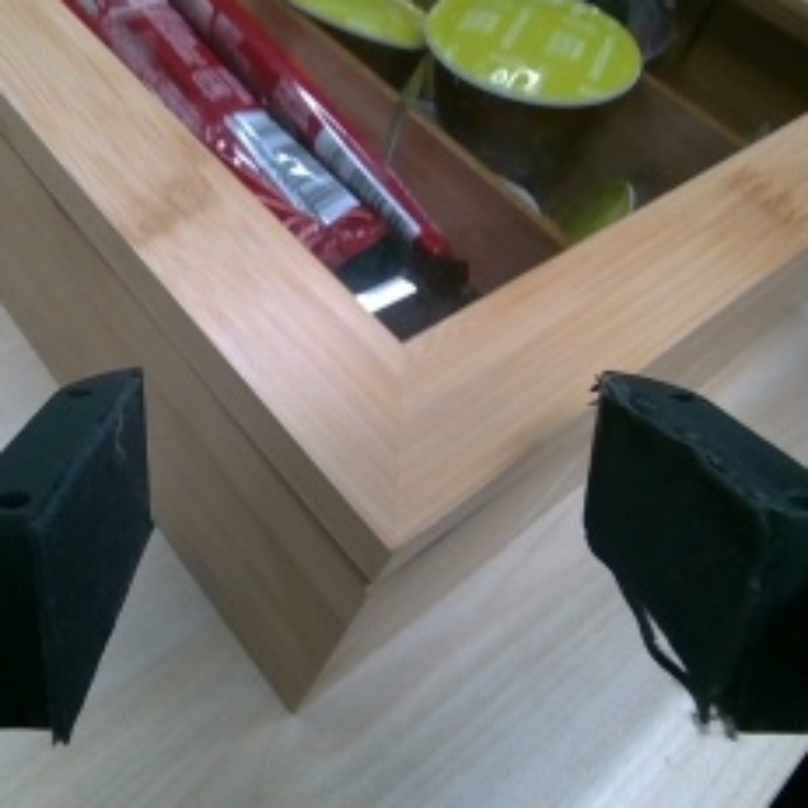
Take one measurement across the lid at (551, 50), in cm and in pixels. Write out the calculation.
Physical span ≈ 5.2 cm
Endpoints: (427, 19), (637, 72)
Span in the image = √((637 − 427)² + (72 − 19)²) = 217 px
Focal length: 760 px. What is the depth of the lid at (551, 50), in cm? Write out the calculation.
Distance from the camera = focal length × physical span / span in the image = 760 × 5.2 / 217 = 18.2 cm
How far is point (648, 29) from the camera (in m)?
0.23
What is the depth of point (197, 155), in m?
0.13
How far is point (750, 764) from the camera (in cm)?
17.1
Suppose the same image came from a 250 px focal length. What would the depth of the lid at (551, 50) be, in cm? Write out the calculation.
Distance from the camera = focal length × physical span / span in the image = 250 × 5.2 / 217 = 6.0 cm
